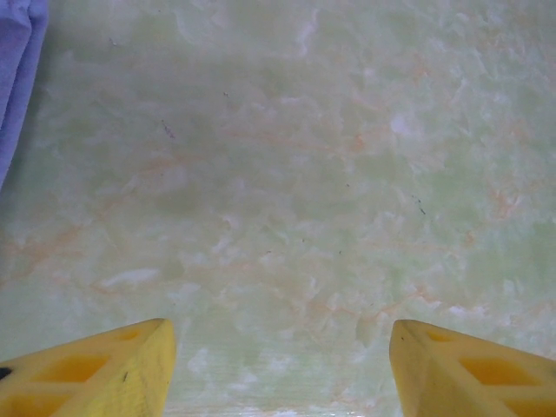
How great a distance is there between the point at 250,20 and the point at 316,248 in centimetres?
16.4

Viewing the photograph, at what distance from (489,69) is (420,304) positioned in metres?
0.223

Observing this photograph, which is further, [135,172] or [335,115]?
[335,115]

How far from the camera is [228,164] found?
0.217 meters

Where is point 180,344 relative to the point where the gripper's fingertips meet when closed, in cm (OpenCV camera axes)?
(-5.7, 4.8, 9.9)

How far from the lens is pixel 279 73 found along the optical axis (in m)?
0.237

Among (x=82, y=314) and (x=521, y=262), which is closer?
(x=82, y=314)

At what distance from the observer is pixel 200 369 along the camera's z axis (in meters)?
0.196

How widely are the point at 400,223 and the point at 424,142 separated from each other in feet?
0.234

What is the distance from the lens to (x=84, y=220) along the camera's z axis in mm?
186

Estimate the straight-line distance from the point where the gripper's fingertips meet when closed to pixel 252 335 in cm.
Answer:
12.4

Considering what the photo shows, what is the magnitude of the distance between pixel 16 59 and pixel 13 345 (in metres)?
0.142

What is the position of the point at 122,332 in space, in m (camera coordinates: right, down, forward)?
(-0.038, 0.030, 0.082)

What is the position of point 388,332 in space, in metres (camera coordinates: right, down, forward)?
(0.078, 0.087, 0.239)

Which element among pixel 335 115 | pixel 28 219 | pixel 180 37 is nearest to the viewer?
pixel 28 219

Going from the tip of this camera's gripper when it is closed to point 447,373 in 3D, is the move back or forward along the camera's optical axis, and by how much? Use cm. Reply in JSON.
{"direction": "back", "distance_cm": 3.1}

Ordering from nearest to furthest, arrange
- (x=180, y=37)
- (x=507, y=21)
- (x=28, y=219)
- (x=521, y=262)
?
(x=28, y=219)
(x=180, y=37)
(x=521, y=262)
(x=507, y=21)

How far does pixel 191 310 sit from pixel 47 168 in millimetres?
111

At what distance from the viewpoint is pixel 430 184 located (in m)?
0.268

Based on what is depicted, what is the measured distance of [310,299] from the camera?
0.733ft

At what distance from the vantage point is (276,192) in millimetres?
225

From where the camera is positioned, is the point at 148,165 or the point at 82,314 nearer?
the point at 82,314

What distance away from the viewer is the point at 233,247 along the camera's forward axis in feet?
0.693

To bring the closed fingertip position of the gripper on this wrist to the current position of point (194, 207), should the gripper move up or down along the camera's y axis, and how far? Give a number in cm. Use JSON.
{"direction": "up", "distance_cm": 3.0}

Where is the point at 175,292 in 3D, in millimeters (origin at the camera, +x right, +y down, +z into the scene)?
(-60, 49, 197)

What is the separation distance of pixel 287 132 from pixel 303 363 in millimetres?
152

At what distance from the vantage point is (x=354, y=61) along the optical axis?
259 mm
